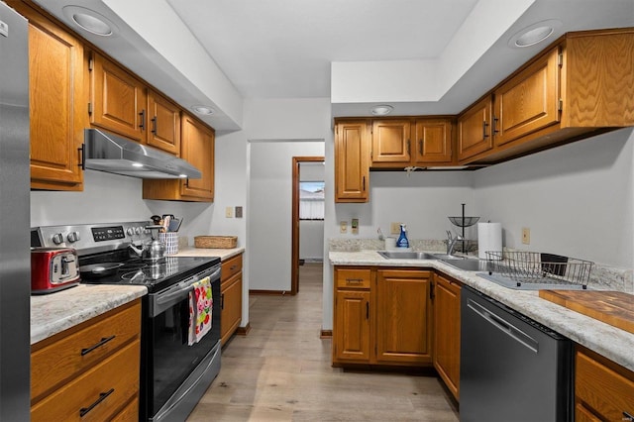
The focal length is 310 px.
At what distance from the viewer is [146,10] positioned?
1558 millimetres

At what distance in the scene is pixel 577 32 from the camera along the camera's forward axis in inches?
57.1

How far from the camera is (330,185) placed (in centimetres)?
308

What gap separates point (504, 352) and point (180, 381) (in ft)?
5.56

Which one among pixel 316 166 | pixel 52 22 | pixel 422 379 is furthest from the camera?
pixel 316 166

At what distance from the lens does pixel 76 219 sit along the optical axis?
1.89 metres

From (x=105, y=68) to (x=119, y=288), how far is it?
1218 mm

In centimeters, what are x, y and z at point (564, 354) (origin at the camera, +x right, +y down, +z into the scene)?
(82, 47, 102)

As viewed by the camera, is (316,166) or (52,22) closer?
(52,22)

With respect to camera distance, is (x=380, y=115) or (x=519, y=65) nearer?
(x=519, y=65)

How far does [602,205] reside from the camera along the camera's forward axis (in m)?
1.57

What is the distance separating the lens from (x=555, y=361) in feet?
3.39

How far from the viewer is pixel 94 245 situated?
1971 millimetres

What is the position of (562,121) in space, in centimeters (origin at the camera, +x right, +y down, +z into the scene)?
(119, -44, 150)

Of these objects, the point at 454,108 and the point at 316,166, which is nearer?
the point at 454,108

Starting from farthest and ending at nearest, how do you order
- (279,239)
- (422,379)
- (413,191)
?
(279,239)
(413,191)
(422,379)

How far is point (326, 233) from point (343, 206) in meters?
0.32

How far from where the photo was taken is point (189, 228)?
3207 mm

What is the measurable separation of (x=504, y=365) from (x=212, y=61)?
2696mm

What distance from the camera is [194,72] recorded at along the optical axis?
211cm

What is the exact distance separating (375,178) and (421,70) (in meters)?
1.06

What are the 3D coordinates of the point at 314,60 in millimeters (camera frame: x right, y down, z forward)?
(-20, -1188, 2432)

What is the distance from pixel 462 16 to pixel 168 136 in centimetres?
218
